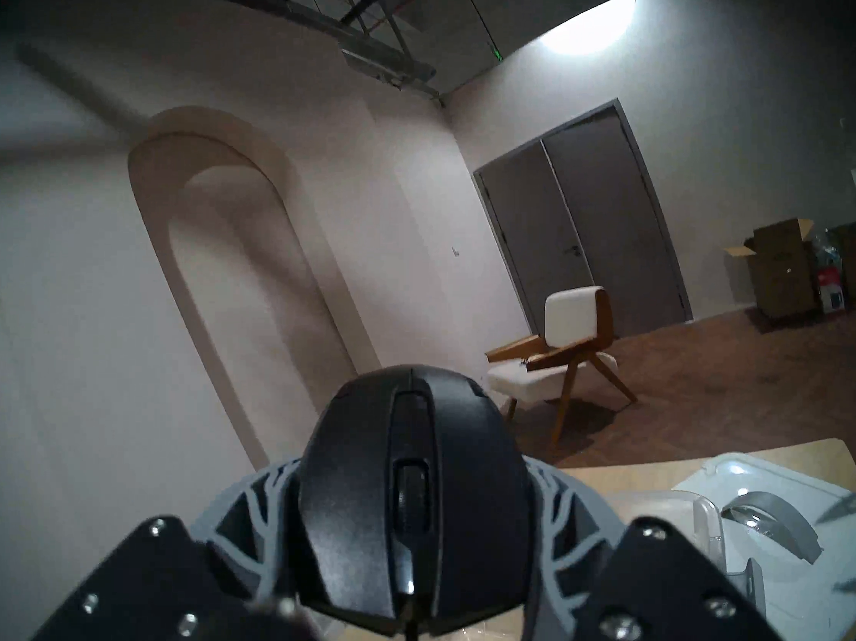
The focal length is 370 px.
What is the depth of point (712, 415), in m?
1.847
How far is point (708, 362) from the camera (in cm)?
244.3
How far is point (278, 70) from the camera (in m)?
1.785
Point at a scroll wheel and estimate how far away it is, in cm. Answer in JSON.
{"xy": [411, 476], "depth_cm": 9.0}
